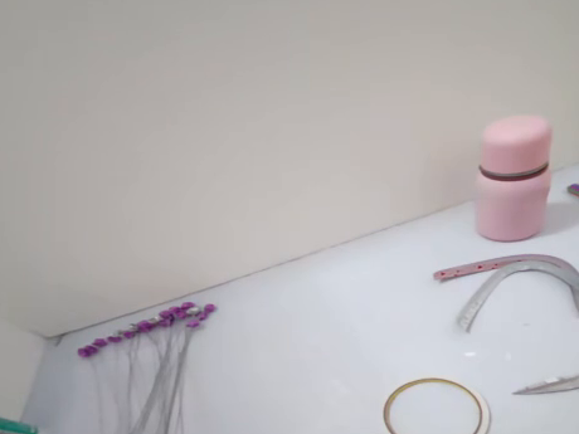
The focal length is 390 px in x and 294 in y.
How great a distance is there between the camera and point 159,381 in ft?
1.33

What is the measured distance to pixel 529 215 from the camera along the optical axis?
0.42 metres

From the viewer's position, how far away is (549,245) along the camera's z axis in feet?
1.36

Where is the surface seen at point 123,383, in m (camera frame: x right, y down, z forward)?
(-0.183, 0.241, 0.418)

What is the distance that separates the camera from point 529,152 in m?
0.38

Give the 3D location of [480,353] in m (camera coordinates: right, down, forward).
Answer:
(0.176, 0.164, 0.314)

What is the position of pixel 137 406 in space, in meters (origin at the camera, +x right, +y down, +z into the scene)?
(-0.159, 0.256, 0.382)

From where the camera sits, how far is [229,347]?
0.42 metres

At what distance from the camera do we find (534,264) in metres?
0.39

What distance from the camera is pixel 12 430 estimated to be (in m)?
0.36

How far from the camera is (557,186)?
52.0 cm

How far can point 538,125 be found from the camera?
379mm
